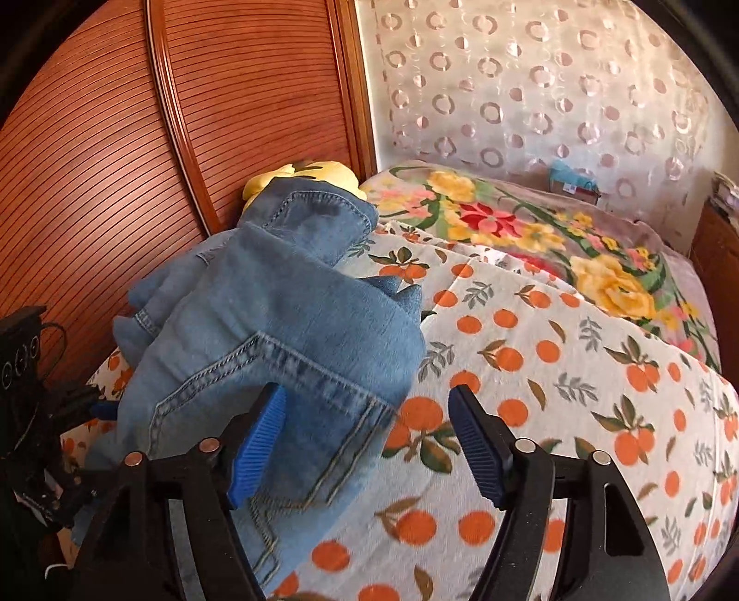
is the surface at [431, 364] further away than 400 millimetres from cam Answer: no
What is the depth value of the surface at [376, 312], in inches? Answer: 4.9 inches
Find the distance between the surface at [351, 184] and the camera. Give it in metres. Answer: 0.828 metres
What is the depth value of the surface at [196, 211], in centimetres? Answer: 61.0 centimetres
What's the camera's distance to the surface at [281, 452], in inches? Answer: 4.4 inches
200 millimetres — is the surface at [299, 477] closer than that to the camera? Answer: yes
